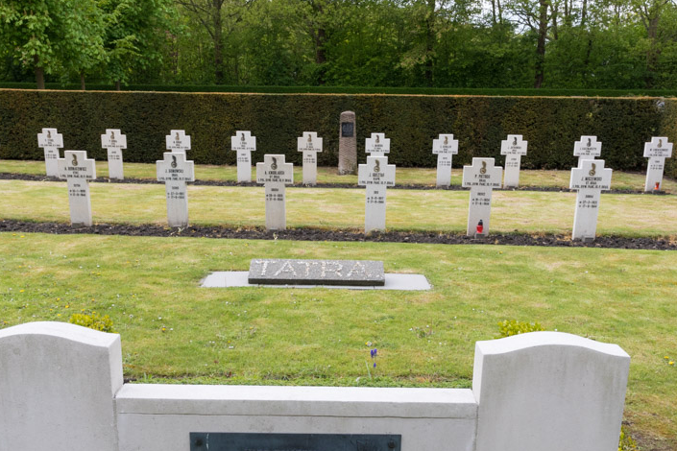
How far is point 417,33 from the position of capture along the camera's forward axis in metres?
35.1

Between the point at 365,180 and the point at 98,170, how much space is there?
1126 centimetres

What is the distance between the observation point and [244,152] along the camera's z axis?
1777 cm

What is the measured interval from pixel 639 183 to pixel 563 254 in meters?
10.2

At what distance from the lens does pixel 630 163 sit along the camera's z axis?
2107 centimetres

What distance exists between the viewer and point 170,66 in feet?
142

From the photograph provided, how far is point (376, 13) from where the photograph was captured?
34.4m

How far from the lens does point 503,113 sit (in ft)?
67.3

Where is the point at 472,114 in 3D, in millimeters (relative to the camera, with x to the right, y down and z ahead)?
(4348, -3566, 20512)

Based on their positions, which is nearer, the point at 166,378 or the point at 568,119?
the point at 166,378

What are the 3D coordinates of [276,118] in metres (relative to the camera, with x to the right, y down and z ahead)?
(-1.99, -3.40, 20.34)

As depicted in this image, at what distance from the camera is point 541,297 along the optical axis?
7726 mm

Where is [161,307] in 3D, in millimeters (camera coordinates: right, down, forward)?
(-1999, 933, 7103)

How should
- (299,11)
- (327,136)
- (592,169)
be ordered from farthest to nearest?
(299,11)
(327,136)
(592,169)

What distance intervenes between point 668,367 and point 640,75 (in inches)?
1354

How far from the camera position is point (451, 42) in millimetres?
35715

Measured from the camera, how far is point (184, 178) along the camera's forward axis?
11.1 m

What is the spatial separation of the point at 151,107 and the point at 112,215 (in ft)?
29.8

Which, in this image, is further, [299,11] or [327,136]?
[299,11]

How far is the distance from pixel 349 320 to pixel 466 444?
4.01 metres

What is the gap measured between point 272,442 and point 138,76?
4183cm

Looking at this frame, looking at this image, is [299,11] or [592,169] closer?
[592,169]

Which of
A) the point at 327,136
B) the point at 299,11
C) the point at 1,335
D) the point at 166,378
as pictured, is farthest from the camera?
the point at 299,11
